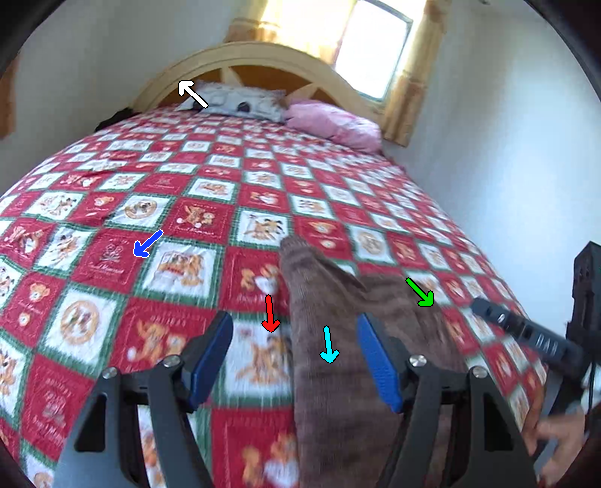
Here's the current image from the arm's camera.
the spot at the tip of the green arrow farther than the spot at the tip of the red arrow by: 43 millimeters
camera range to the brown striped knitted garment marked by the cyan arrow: 165 millimeters
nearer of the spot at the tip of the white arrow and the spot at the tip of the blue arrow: the spot at the tip of the blue arrow
